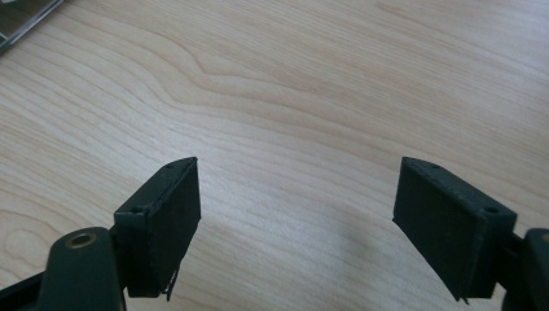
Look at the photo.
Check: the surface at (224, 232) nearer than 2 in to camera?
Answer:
no
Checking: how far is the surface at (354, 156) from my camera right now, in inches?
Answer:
approximately 6 in
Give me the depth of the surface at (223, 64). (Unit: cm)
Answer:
approximately 17 cm
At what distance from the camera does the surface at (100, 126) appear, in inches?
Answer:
approximately 6 in
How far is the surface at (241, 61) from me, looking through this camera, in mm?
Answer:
approximately 171 mm
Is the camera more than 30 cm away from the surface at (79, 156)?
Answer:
no
